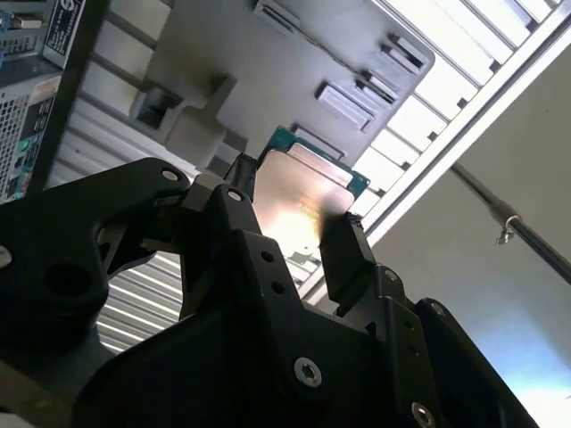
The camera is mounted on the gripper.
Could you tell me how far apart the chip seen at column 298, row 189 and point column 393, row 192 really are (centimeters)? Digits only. 28.0
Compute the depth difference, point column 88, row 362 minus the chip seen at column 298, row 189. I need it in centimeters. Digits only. -8.2
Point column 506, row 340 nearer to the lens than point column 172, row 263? no
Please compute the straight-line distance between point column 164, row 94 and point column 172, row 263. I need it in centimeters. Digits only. 21.5
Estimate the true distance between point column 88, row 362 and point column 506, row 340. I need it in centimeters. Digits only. 220.6
